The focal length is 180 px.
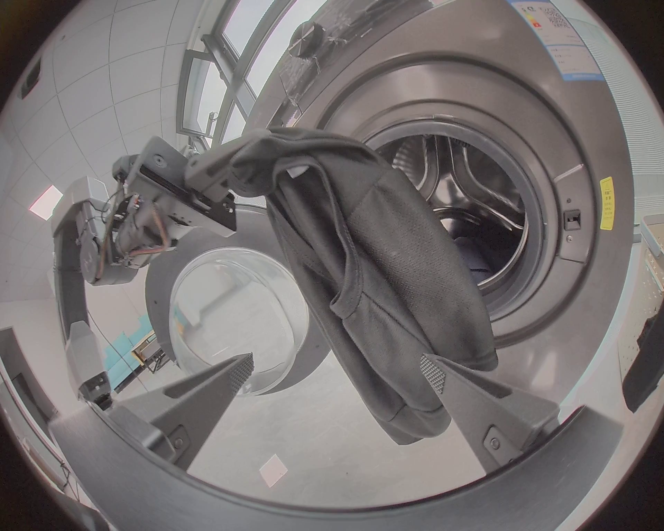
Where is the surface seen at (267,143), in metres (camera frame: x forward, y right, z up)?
(0.095, -0.040, 0.076)

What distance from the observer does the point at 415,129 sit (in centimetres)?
15.7

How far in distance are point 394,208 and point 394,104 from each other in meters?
0.16

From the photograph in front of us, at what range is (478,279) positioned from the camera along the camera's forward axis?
31.2 cm

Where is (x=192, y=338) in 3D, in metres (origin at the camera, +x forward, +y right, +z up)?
(0.308, -0.299, -0.157)

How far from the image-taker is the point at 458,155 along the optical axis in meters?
0.33

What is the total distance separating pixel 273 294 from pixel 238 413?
75.0 centimetres

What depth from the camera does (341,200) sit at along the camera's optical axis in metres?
0.11

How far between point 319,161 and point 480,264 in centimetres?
38.6

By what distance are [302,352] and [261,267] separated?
0.22 m

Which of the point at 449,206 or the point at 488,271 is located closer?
the point at 488,271

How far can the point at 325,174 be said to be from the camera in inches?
4.08

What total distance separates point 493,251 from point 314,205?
1.390ft

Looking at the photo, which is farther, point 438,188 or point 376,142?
point 438,188

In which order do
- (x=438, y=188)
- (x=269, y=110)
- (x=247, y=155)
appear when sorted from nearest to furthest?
1. (x=247, y=155)
2. (x=269, y=110)
3. (x=438, y=188)

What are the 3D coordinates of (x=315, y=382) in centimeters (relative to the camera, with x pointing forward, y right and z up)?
(64.4, -6.6, -47.3)

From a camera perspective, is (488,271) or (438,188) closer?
(488,271)

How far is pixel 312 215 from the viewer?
0.373 ft

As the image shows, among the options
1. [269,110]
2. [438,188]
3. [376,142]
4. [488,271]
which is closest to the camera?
[376,142]

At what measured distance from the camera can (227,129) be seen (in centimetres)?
151.9

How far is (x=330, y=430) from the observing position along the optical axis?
1.425 ft

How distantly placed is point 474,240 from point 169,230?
0.54m

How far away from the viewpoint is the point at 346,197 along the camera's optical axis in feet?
0.35
